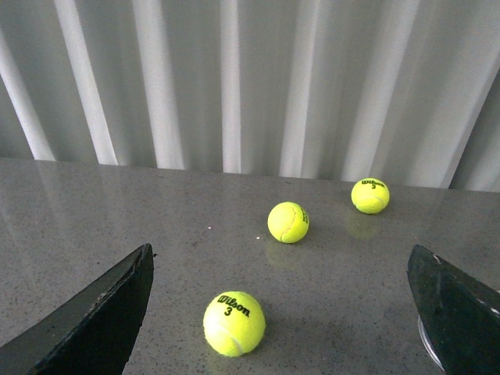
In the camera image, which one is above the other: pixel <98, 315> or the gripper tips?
The gripper tips
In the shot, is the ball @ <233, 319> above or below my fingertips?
Below
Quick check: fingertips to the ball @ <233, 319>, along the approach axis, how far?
13.7 cm
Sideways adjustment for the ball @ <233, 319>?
Left by 2.6 cm
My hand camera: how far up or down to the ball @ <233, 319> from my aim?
Down by 20.9 cm
